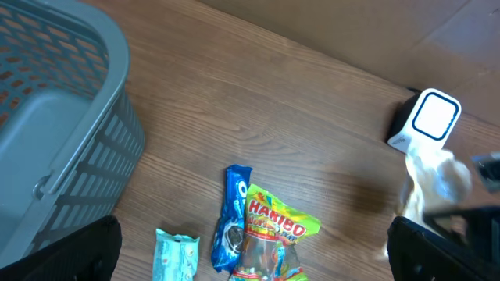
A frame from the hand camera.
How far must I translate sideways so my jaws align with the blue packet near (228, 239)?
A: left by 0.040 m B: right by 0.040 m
A: left by 0.040 m
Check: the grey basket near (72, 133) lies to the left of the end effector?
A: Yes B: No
A: Yes
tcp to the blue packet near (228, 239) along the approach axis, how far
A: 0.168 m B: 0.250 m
B: 0.250 m
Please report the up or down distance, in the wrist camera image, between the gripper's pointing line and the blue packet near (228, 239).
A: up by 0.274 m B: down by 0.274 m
B: down by 0.274 m
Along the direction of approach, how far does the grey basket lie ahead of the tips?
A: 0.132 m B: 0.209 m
A: 0.132 m
